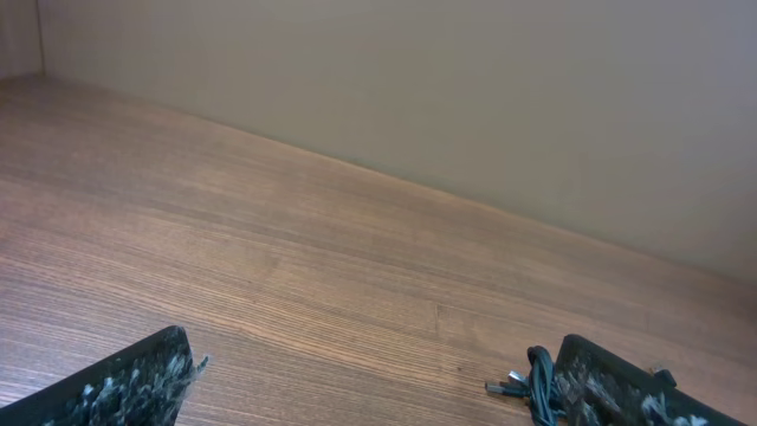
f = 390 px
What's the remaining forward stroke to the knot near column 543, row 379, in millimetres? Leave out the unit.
144
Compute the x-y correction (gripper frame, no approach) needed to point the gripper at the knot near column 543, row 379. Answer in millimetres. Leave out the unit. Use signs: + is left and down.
-131, 179
